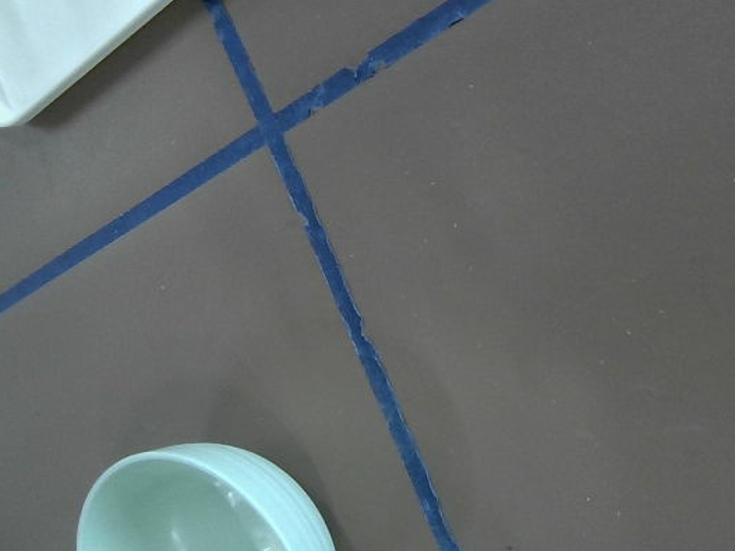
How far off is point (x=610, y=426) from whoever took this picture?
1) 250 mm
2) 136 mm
1
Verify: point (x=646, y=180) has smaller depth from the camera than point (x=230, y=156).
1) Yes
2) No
1
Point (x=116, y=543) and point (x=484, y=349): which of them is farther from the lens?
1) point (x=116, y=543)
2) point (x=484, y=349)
1
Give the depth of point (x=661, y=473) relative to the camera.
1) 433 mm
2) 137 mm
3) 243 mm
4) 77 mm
3
